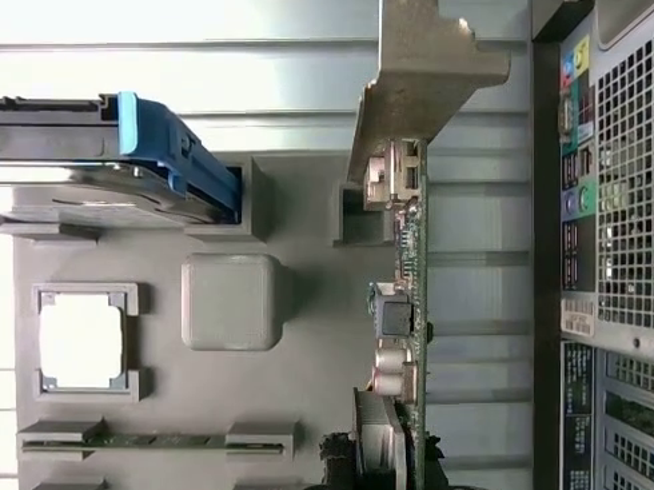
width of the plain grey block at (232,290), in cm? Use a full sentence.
From the image, the width of the plain grey block at (232,290) is estimated at 2.9 cm.
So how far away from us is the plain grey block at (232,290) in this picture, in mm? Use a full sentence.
In this image, the depth of the plain grey block at (232,290) is roughly 154 mm.
